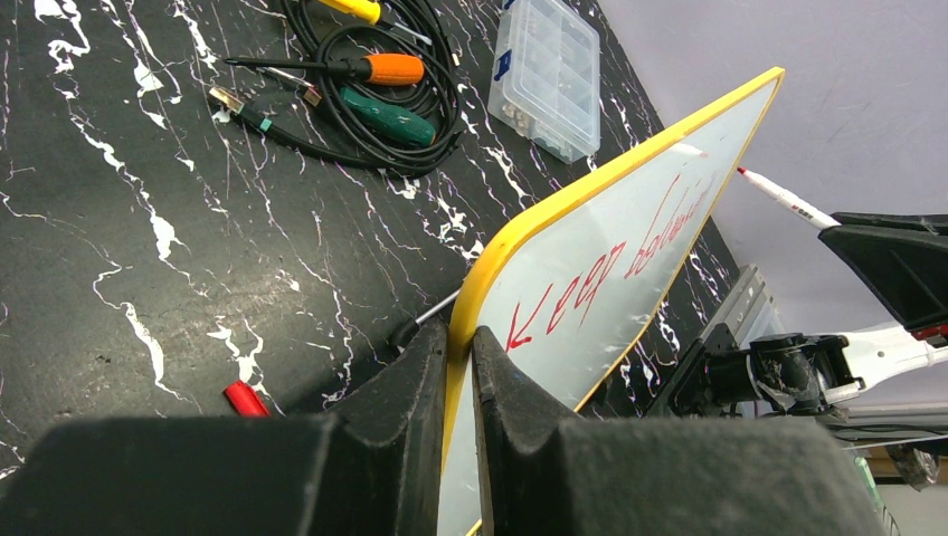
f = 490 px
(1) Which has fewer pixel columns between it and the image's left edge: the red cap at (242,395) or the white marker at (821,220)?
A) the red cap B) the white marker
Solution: A)
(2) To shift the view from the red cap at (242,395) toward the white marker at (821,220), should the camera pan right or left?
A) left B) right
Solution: B)
